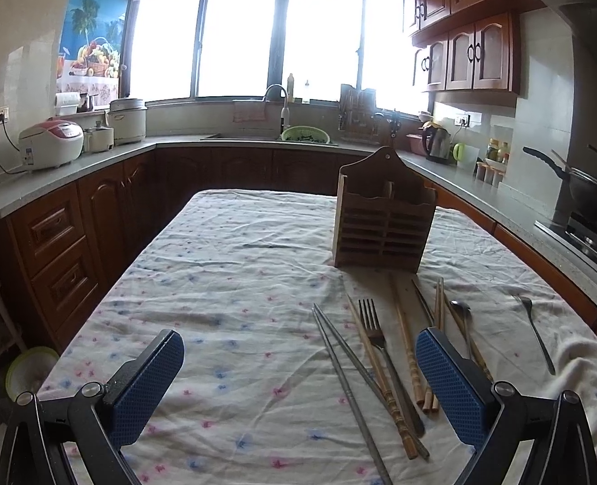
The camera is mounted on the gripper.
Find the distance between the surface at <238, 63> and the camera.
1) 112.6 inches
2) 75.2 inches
2)
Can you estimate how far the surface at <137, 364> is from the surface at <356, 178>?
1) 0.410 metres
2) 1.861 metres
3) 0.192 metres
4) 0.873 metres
1)
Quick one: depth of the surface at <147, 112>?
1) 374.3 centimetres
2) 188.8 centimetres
2)
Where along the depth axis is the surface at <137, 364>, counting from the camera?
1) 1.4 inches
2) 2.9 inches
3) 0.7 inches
2)
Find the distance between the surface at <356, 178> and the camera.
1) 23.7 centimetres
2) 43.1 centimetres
2)
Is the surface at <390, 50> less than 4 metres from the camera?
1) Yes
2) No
1)
